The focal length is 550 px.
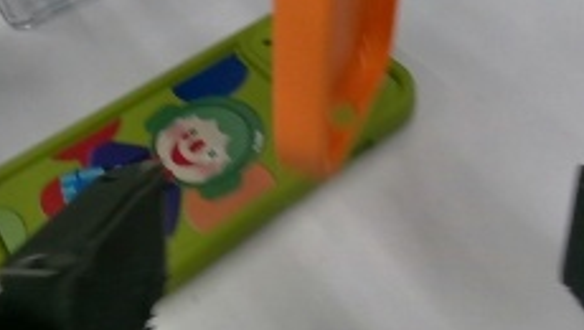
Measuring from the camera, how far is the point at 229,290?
17.3 cm

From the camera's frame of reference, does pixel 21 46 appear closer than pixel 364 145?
No

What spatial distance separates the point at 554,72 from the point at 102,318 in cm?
19.6

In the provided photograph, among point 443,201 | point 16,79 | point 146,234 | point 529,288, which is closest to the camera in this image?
point 146,234

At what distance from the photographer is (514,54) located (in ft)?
0.720

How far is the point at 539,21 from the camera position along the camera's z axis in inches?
9.01

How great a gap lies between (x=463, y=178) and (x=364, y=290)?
53 mm

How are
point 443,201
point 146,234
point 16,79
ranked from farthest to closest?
point 16,79 → point 443,201 → point 146,234

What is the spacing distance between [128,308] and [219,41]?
175 millimetres

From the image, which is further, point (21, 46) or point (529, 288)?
point (21, 46)

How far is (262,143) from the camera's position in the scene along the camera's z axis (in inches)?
7.50

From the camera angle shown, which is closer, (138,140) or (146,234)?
(146,234)

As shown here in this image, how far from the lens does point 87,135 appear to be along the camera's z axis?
200 mm

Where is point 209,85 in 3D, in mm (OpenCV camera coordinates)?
(-31, -30, 209)

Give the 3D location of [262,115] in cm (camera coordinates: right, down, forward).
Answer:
(-1.0, -1.8, 19.8)

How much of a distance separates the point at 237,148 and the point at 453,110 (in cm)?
8.2

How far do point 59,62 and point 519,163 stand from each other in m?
0.193

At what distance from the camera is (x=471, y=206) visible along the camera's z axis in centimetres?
18.1

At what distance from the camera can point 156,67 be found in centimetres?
23.4

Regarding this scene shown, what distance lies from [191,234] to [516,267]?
0.100 m

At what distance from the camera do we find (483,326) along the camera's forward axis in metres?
0.158

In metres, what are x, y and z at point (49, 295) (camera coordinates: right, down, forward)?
(-0.028, 0.015, 0.064)

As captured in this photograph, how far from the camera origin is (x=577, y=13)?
0.229m
